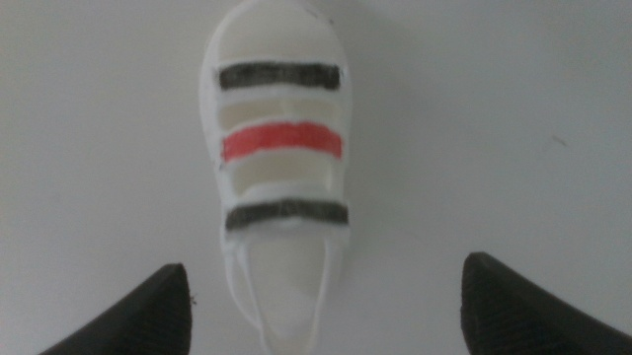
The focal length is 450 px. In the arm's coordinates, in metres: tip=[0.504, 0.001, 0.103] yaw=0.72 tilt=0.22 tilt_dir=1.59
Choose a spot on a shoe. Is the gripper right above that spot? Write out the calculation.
Shoe: pixel (275, 82)
Spot straight below the gripper: (315, 240)
Offset right in the picture ≈ -0.009 m
Offset up in the picture ≈ 0.055 m
Picture right, in the arm's axes = (cos(yaw), sin(yaw)) = (cos(0.72), sin(0.72)) = (0.752, 0.659)
Picture up, in the arm's axes = (-sin(yaw), cos(yaw)) = (-0.659, 0.752)
Move = offset right × picture right + offset up × picture up = -0.009 × (0.752, 0.659) + 0.055 × (-0.659, 0.752) = (-0.043, 0.035) m
Goal = tip + move = (0.504, 0.001) + (-0.043, 0.035) = (0.461, 0.036) m
Length of the move = √((-0.043)² + 0.035²) = 0.055 m
Lined up (within 0.02 m)? 0.055 ≥ 0.02, so no
